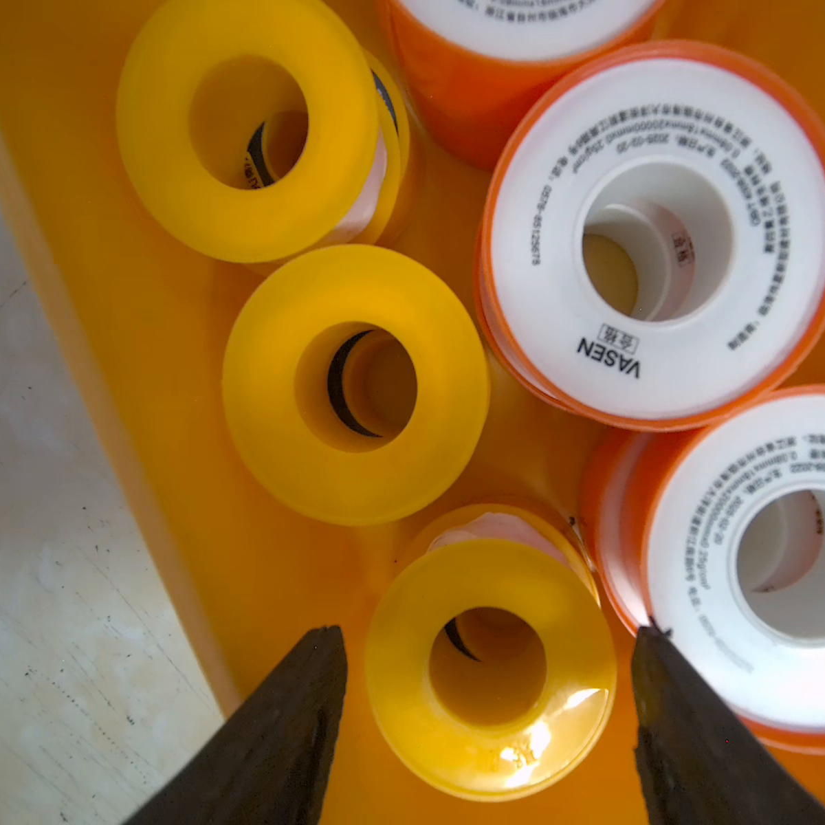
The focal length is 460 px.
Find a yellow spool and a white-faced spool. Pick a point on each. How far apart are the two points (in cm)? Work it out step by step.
Yellow spool: at (397, 678), depth ≈ 10.1 cm
White-faced spool: at (690, 543), depth ≈ 9.6 cm
Offset across the image ≈ 6.8 cm
Depth offset = 10.1 - 9.6 = 0.5 cm
Straight-line distance = √(offset across the image² + depth offset²) = √(6.8² + 0.5²) = 6.8 cm
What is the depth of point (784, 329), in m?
0.089
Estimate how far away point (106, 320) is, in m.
0.086
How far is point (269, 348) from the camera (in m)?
0.097
